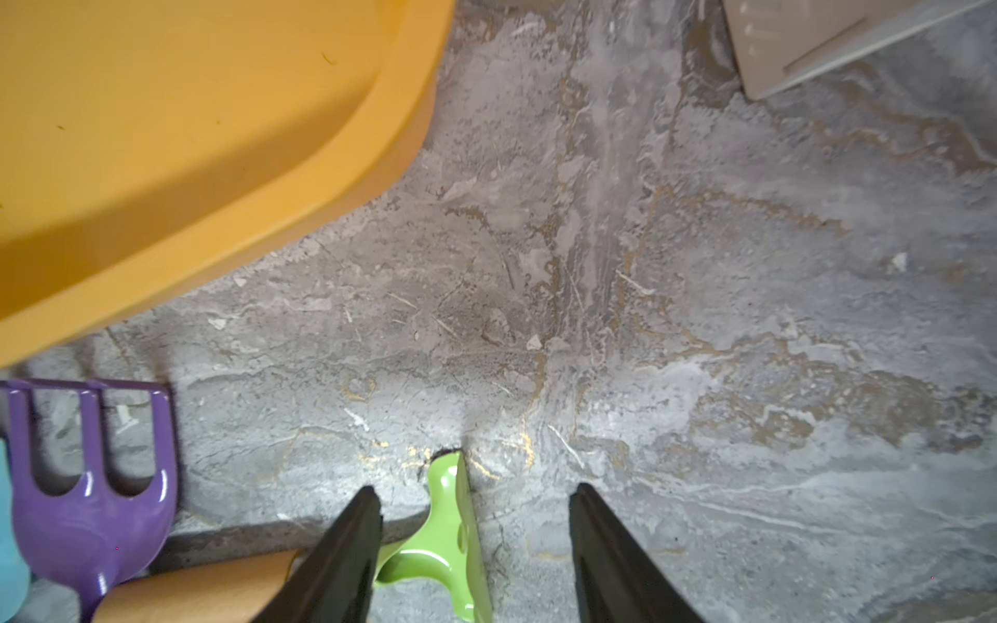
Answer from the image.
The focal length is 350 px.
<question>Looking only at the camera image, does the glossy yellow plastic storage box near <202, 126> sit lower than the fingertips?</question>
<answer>no</answer>
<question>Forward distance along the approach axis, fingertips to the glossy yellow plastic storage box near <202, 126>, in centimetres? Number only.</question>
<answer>8.4</answer>
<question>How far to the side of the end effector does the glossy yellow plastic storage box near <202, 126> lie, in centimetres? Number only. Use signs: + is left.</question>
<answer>10.6</answer>
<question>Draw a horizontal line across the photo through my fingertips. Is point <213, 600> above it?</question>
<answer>no</answer>
